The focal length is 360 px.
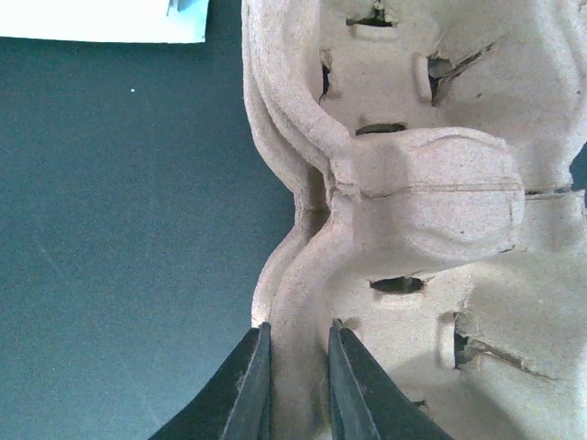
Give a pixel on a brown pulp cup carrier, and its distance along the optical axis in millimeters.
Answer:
[413,230], 93 millimeters

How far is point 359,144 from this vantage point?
0.095 metres

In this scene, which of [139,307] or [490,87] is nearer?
[490,87]

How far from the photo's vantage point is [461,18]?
0.137 meters

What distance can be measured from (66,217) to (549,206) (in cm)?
20.7

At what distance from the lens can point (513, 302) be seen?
0.127 meters

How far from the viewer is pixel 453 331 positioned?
0.140m

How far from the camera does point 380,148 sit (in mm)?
96

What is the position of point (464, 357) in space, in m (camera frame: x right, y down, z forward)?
(0.068, 0.053, 0.139)

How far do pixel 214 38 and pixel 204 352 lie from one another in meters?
0.159

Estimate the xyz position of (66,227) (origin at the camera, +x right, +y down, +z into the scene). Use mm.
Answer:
(-114, 3, 181)

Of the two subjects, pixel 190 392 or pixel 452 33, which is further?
pixel 190 392

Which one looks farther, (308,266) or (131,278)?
(131,278)

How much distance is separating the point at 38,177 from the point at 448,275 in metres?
0.199

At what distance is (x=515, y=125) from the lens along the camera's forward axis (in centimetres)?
12.6

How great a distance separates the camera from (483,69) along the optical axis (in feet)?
0.449

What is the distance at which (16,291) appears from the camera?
0.182 meters

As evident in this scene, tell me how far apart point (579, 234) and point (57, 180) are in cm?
22.0
